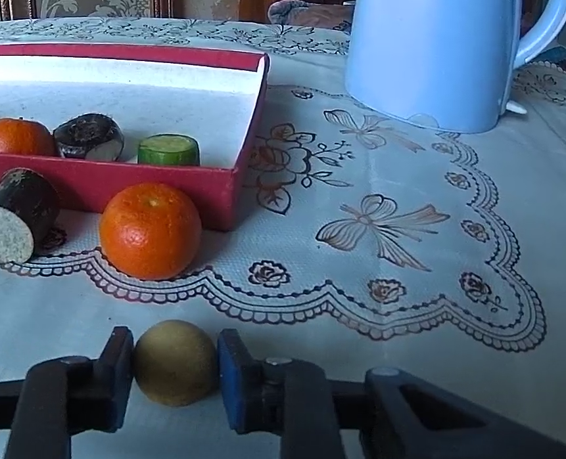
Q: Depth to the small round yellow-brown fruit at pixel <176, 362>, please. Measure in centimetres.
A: about 13 cm
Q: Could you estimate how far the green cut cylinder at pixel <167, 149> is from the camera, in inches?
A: about 9 in
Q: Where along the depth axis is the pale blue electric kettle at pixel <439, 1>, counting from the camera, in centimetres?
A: about 34 cm
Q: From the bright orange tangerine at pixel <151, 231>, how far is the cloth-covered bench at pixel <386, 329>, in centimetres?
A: about 10 cm
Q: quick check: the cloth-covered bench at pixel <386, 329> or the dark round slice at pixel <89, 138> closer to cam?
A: the cloth-covered bench
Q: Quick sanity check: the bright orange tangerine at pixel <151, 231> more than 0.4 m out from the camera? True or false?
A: false
